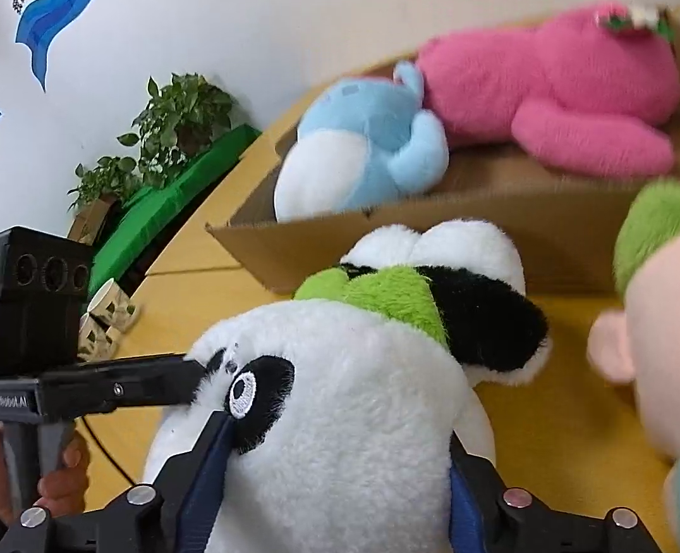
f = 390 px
In the actual world, pixel (577, 193) is how far from pixel (138, 54)? A rough figure will do. Use a full sentence.
=> The real-world distance between pixel (577, 193) and pixel (138, 54) is approximately 1631 mm.
Find the distance between pixel (306, 397) and the camera. A rough figure will do. Use a full sentence.
=> Pixel (306, 397) is at a depth of 107 mm.
please estimate depth for pixel (36, 409)
A rough figure will do. Use a full sentence.
=> Pixel (36, 409) lies at roughly 129 mm from the camera.
